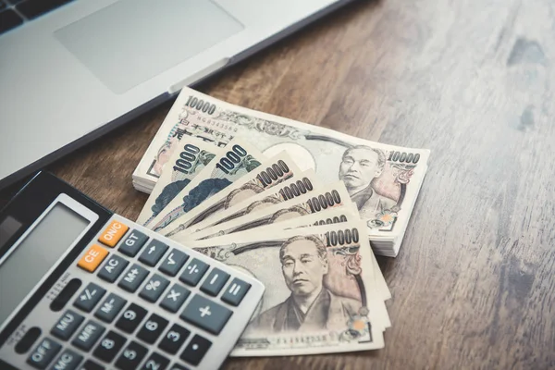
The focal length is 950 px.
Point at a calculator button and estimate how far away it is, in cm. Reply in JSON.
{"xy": [206, 314], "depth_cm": 49.4}
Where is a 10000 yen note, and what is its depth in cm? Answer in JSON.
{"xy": [329, 158], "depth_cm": 57.4}
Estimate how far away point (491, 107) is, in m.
0.604
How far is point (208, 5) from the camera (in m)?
0.621
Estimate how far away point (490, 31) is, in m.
0.646
